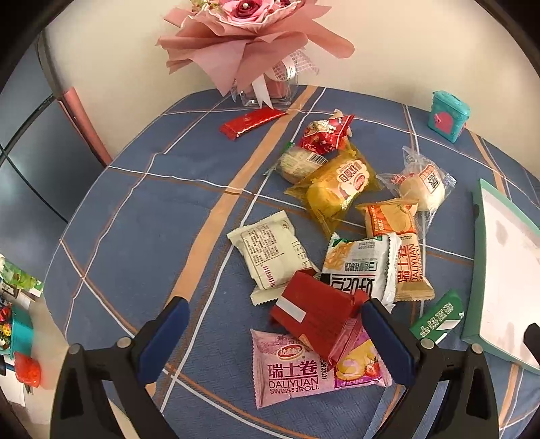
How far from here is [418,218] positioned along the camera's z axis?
200mm

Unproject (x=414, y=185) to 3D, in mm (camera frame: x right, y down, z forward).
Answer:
(147, -53, 174)

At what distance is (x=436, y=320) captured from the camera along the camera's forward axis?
111mm

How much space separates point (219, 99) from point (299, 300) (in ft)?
1.74

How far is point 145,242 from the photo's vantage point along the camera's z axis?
0.769ft

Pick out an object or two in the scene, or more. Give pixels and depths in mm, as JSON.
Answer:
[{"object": "cream packet", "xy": [270, 253], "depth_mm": 186}, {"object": "blue checked tablecloth", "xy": [142, 216], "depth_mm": 261}, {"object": "red box", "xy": [317, 314], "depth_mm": 127}, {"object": "round white bun", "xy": [422, 189], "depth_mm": 171}, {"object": "pink Swiss roll packet", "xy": [297, 371], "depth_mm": 118}, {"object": "white-and-green packet", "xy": [361, 267], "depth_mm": 140}]

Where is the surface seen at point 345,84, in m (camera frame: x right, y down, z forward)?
(0.174, -0.370, 0.381)

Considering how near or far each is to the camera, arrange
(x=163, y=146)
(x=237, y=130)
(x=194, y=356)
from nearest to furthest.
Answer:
(x=194, y=356), (x=237, y=130), (x=163, y=146)

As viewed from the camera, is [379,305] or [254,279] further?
[254,279]

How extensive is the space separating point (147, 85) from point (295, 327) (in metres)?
0.92

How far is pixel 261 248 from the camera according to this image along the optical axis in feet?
0.62

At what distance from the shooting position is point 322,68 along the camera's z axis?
1.194 ft

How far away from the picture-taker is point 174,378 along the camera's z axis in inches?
5.84

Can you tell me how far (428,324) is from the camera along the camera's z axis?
0.367ft

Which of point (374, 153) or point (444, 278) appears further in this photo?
point (374, 153)

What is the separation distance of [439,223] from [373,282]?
15.6cm

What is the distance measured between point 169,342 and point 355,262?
13.2 cm

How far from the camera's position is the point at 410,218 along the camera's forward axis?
0.16 m
